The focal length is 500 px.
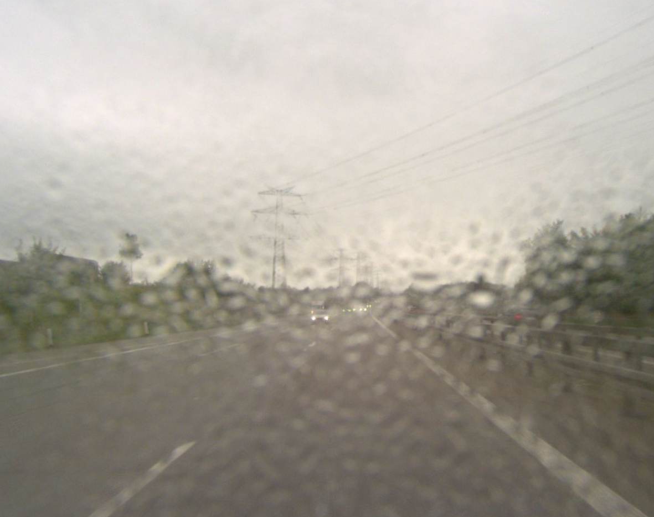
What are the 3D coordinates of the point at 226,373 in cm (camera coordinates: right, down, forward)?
(-268, 313, 1353)

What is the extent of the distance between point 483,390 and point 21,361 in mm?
18119

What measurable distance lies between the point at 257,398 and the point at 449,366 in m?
6.19

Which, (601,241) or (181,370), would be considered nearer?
(181,370)

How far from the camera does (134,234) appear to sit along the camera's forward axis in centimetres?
5717

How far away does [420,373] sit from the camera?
12190mm

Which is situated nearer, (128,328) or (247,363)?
(247,363)

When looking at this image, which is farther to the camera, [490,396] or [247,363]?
[247,363]

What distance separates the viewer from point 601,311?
5116 centimetres

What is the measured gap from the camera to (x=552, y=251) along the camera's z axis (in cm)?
7353

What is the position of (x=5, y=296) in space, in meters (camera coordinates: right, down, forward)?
(-20.21, 2.54, 33.24)

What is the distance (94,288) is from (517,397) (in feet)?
142

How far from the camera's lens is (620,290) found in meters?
54.2

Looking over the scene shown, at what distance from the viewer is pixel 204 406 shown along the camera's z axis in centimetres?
878

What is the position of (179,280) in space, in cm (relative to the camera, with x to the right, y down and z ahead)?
(-2261, 372, 8010)

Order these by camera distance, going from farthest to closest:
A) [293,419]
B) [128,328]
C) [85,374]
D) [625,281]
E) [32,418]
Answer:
[625,281]
[128,328]
[85,374]
[32,418]
[293,419]

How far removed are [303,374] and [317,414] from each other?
5017 mm

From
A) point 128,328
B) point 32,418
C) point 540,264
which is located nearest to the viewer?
point 32,418

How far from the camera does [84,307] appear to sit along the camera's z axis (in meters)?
38.8

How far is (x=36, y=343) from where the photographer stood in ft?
98.9

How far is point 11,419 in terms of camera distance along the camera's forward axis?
27.9ft

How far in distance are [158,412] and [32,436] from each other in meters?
1.88

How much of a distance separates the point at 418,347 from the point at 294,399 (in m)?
10.9
